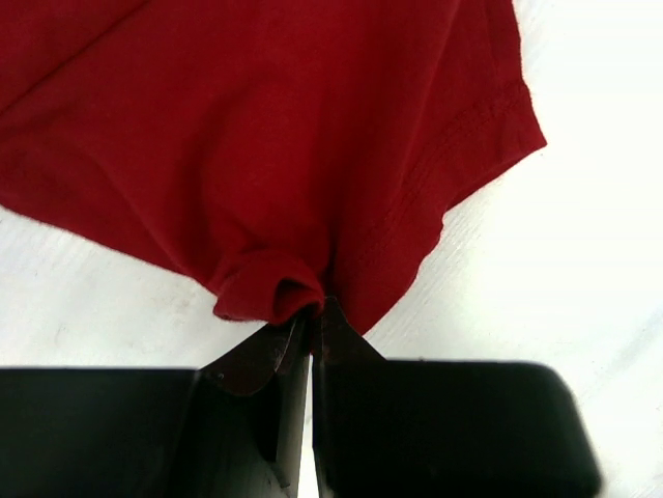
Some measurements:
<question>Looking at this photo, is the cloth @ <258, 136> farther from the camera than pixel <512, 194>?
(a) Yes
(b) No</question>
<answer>b</answer>
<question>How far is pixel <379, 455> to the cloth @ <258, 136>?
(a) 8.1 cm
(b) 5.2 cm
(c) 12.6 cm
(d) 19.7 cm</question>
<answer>c</answer>
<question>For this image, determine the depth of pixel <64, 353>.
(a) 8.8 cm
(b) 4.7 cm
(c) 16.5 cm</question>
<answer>c</answer>
